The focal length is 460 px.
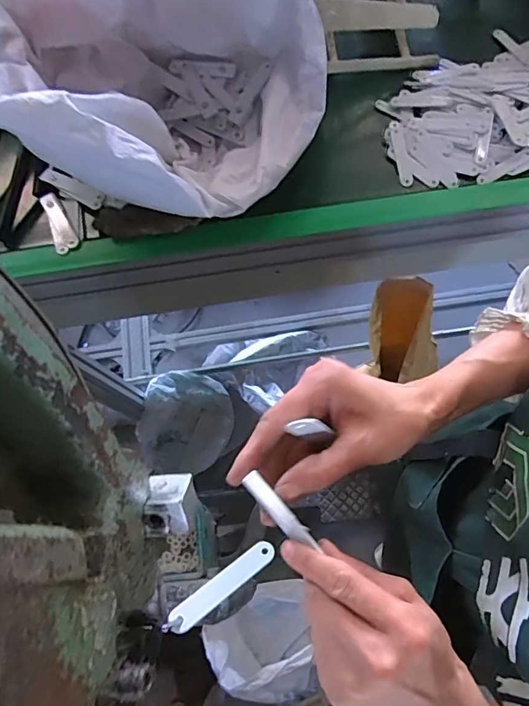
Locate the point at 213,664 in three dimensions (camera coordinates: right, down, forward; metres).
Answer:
(-0.106, 0.674, 0.936)

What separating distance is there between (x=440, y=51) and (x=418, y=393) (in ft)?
2.237

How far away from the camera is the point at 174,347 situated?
142.2 centimetres

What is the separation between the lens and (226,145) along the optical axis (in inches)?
28.76

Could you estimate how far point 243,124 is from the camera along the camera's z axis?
73.6 cm

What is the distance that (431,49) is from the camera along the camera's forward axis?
0.740 metres

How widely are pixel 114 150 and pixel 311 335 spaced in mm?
921

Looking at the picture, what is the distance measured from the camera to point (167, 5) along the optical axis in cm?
66.9

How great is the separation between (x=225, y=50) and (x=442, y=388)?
2.155 ft

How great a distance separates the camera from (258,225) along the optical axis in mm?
674

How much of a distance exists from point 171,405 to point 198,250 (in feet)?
2.415

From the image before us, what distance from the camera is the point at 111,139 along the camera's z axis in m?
0.534

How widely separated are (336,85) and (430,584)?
0.747 meters

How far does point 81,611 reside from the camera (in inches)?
5.54

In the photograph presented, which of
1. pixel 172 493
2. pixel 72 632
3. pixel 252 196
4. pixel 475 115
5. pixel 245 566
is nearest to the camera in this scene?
pixel 72 632

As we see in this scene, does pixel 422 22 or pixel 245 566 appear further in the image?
pixel 422 22

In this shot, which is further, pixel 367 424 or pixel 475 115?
pixel 475 115

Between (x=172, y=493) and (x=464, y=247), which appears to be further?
(x=464, y=247)

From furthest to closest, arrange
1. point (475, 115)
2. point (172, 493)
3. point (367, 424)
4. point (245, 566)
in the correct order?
point (475, 115) → point (245, 566) → point (367, 424) → point (172, 493)

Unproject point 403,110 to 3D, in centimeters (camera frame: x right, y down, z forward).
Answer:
(21.4, -35.0, 70.8)

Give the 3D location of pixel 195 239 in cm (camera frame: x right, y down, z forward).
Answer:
(-8.5, -14.9, 69.3)

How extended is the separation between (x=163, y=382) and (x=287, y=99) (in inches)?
33.50

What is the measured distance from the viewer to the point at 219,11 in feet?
2.243
